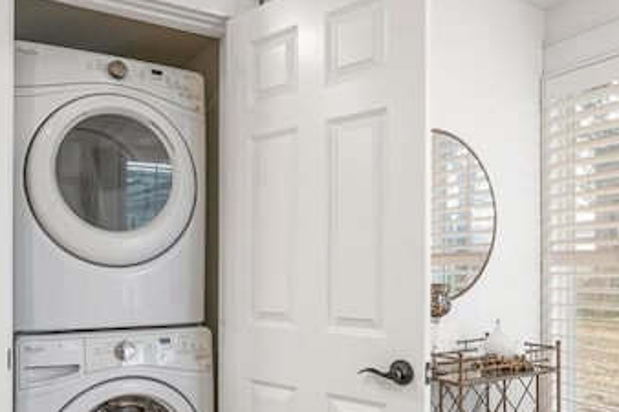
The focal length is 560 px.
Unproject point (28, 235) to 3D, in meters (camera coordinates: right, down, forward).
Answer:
(-0.89, 0.09, 1.67)

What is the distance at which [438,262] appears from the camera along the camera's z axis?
2520mm

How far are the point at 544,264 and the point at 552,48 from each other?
1.09m

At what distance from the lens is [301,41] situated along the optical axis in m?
1.75

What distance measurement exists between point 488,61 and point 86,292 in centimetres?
210

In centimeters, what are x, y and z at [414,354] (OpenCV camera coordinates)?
(26, 38, 141)

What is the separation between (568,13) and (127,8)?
7.26ft

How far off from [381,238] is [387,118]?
0.32m

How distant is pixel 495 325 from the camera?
8.66 ft

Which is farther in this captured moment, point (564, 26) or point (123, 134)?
point (564, 26)

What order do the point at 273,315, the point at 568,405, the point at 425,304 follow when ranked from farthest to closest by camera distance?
1. the point at 568,405
2. the point at 273,315
3. the point at 425,304

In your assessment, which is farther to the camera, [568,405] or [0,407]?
[568,405]

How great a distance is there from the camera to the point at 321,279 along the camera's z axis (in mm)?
1621

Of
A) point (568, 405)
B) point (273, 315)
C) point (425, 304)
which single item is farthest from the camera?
point (568, 405)

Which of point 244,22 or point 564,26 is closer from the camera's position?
point 244,22

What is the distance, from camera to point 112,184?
189 centimetres

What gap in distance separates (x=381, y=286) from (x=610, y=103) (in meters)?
1.87

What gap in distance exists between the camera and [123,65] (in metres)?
1.90

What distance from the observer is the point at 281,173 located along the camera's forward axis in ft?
5.80

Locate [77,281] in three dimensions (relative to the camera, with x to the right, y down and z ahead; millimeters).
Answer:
(-765, 247, 1745)

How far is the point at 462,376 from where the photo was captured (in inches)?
79.6

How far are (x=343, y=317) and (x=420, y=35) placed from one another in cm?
77

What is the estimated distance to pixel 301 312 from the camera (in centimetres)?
165
